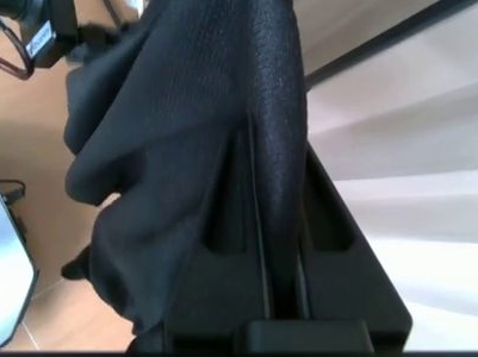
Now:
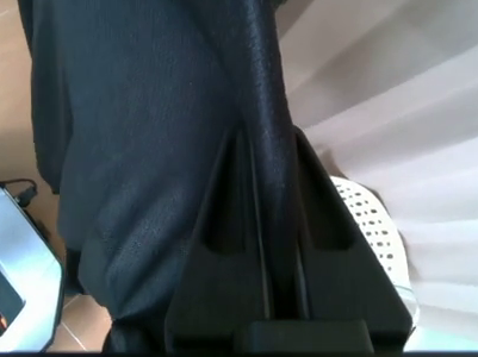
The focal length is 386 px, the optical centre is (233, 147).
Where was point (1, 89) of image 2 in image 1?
[8, 79]
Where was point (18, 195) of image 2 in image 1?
[6, 194]
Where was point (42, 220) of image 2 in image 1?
[23, 220]
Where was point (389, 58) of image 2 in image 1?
[376, 152]
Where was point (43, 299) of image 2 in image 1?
[9, 300]
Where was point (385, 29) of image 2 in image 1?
[379, 124]
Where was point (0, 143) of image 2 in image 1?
out of view
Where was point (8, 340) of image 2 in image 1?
out of view
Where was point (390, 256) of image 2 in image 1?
hidden
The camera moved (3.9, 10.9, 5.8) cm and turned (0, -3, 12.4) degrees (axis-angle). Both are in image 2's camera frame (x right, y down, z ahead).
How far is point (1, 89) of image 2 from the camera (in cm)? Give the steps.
Match in image 1: (8, 79)
Lens distortion: small
Corrected for the turn = (8, 79) rotated by (0, 3, -12.4) degrees = (25, 127)
Shift in y = 127 - 89 = 38 px
Pixels from centre = 127 - 147 = -20 px
Depth = (focal length * move down - pixels from centre * move ahead) / shift = (386 * 10.9 - (-20) * 5.8) / 38 = (4207.4 - (-116)) / 38 = 4323.4 / 38 = 113.8 cm
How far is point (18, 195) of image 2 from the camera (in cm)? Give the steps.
Match in image 1: (6, 194)
Lens distortion: small
Corrected for the turn = (6, 194) rotated by (0, 3, -12.4) degrees = (47, 237)
Shift in y = 237 - 195 = 42 px
Pixels from centre = 237 - 147 = 90 px
Depth = (focal length * move down - pixels from centre * move ahead) / shift = (386 * 10.9 - 90 * 5.8) / 42 = (4207.4 - 522) / 42 = 3685.4 / 42 = 87.7 cm
